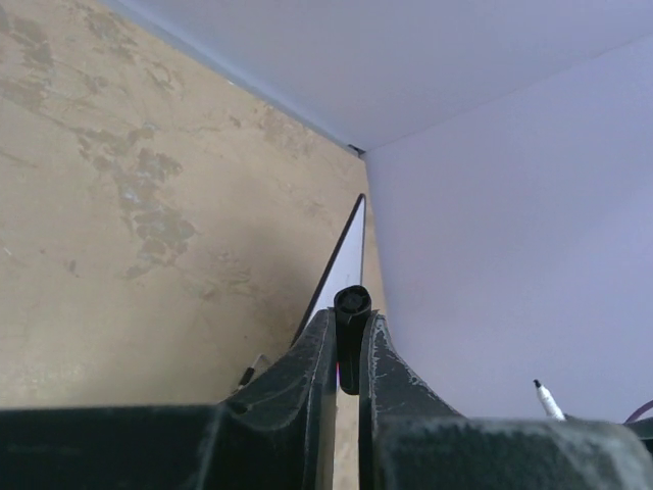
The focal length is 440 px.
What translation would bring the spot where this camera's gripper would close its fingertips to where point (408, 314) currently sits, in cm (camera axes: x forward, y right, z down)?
(78.4, 16.9, 12.5)

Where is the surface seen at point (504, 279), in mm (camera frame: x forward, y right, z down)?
(823, 348, 67)

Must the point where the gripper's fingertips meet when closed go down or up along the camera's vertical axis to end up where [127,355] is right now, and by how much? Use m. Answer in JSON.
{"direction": "down", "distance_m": 0.089}

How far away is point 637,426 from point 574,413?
44.1 centimetres

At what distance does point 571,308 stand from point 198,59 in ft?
2.442

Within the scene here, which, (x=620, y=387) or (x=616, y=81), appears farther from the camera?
(x=616, y=81)

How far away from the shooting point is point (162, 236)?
54.7 centimetres

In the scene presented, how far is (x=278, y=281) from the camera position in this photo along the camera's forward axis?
688 mm

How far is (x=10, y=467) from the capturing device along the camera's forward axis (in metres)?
0.033

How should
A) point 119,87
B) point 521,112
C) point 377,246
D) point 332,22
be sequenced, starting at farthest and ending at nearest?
point 377,246 → point 521,112 → point 332,22 → point 119,87

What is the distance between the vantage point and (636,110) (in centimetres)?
72.2

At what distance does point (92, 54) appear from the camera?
1.753 feet

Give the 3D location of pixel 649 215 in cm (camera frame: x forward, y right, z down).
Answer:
(68.8, 55.1, -5.0)

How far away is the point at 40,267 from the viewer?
43.4 cm

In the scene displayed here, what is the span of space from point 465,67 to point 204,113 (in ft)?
1.538

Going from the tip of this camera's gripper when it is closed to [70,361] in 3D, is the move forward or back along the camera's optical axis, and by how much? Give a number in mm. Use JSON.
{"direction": "forward", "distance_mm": 284}

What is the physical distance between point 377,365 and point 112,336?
17.39 inches

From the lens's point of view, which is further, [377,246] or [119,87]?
[377,246]

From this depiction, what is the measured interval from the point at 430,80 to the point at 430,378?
58.9 cm

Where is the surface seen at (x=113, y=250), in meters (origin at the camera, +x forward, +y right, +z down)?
(0.493, -0.225, 0.006)

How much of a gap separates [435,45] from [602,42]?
0.317 m

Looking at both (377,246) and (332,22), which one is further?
(377,246)

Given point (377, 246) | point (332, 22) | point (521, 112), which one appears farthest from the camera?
point (377, 246)

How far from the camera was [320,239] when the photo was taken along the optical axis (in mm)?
809

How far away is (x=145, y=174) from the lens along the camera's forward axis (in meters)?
0.549

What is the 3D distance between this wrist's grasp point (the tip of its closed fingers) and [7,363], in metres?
0.377

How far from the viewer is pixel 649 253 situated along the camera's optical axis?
68.0cm
